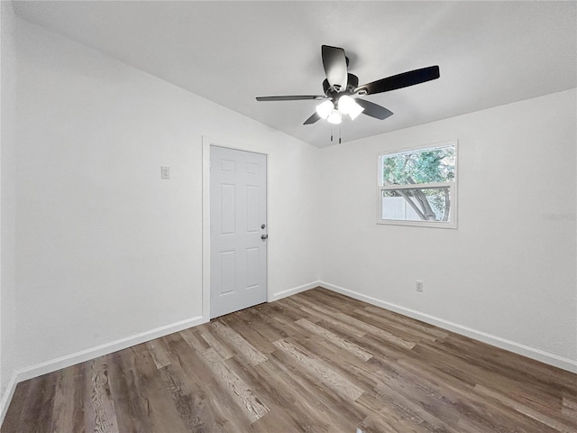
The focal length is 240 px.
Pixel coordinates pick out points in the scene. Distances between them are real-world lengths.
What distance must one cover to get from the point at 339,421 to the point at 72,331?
7.37 feet

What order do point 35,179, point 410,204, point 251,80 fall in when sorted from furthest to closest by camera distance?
point 410,204 > point 251,80 > point 35,179

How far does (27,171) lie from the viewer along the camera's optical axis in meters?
1.86

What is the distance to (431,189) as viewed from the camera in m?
2.82

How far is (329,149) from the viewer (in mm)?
3902

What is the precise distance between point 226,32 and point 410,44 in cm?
137

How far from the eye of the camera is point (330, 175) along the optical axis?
153 inches

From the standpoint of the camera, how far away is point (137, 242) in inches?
93.7

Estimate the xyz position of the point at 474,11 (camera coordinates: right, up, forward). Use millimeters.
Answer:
(1119, 1233, 1447)

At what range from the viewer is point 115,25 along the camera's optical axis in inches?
73.7

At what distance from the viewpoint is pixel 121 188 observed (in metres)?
2.28

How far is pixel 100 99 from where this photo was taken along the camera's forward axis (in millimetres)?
2166

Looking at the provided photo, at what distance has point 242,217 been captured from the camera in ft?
10.4

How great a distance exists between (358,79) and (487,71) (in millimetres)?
980

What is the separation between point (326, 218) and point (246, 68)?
2.47 m

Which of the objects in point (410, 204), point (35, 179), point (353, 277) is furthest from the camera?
point (353, 277)

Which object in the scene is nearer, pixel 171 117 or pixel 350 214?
pixel 171 117

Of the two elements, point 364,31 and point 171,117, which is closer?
point 364,31

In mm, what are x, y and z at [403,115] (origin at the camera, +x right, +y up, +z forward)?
(1287, 1125, 2695)

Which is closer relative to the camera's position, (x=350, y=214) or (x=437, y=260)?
(x=437, y=260)

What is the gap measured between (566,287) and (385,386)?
1.74 m

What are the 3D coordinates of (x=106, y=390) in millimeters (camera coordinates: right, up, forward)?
(-1342, -1282, 1778)

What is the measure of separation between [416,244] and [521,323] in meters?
1.12
